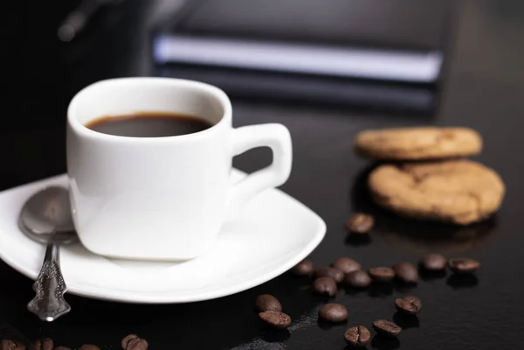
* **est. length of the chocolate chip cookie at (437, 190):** 6.2 centimetres
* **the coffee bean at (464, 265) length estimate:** 1.3 centimetres
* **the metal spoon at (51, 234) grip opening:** 2.0 centimetres
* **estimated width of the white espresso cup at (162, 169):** 7.3 centimetres
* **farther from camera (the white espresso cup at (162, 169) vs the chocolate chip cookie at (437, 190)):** the chocolate chip cookie
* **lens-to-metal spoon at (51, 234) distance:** 51.0 centimetres
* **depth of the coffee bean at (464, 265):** 52.5 centimetres
